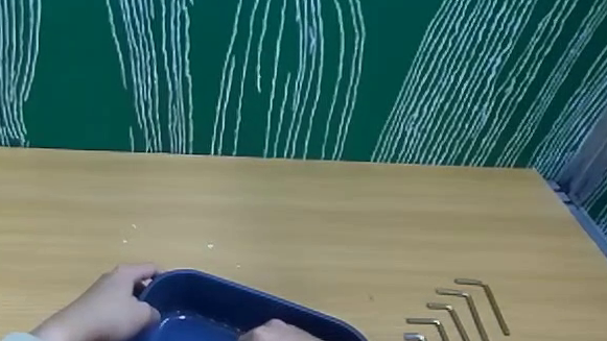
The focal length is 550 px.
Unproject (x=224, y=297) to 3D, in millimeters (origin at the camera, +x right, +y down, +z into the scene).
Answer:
(-81, 136, 587)

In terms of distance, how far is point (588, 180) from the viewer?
1.027 meters

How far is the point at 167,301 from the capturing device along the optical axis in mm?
579

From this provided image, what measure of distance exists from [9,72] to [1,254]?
0.284 metres

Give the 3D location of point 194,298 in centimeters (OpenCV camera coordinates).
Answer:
(-11.4, 13.9, 58.5)

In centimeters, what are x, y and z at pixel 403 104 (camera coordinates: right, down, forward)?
(14.0, -9.7, 91.3)

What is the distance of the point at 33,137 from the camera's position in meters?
0.817

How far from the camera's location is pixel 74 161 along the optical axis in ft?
2.649

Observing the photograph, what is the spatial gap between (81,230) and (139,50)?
26.8 centimetres

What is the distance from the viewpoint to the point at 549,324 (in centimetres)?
74.1

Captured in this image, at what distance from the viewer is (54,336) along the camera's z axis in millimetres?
440

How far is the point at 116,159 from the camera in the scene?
831 millimetres

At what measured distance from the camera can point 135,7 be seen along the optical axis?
729 millimetres

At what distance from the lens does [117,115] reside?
824 millimetres
